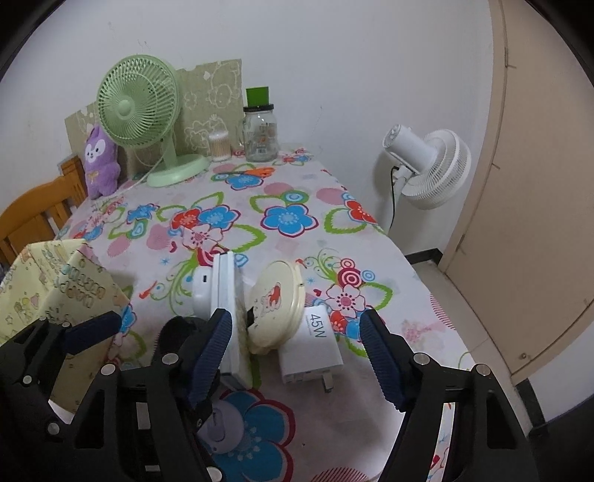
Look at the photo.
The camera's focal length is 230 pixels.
1. I'd like the distance from the camera to the cream compact @ (276, 306). Give it in centimetres.
16.7
2. Let me know the depth of point (289, 164). Give it in centimetres.
49.9
3. In three-dimensional space, how far apart are point (118, 201) and the cream compact @ (276, 306) in centimetres?
51.2
4. Compare point (461, 209) with point (425, 263): which one is closer to the camera?
point (461, 209)
5. Find out if point (204, 132) is farther than 80 cm from the camera
no
6. Which object has the greater depth, point (118, 201) or point (249, 381)?
point (118, 201)
7. Guess how far point (353, 381) is from the lens. Give it in centimetres.
15.9
